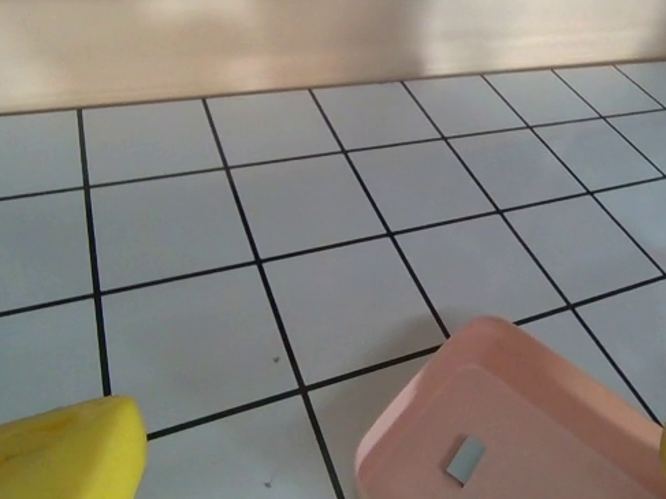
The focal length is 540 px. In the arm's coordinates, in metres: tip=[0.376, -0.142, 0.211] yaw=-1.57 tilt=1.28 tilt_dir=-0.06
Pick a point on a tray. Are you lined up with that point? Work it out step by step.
Tray: at (562, 444)
Where the gripper would land, going straight down: below the picture
Offset right in the picture ≈ 0.131 m
Offset up in the picture ≈ 0.097 m
Picture right, in the arm's axes = (cos(yaw), sin(yaw)) = (cos(-1.57), sin(-1.57)) = (0.001, -1.000)
Picture up, in the arm's axes = (-sin(yaw), cos(yaw)) = (1.000, 0.001)
Move = offset right × picture right + offset up × picture up = 0.131 × (0.001, -1.000) + 0.097 × (1.000, 0.001) = (0.097, -0.131) m
New position = tip + move = (0.376, -0.142) + (0.097, -0.131) = (0.473, -0.273) m
Distance to move = √(0.097² + (-0.131)²) = 0.163 m
Lined up (within 0.02 m)? 0.163 ≥ 0.02, so no
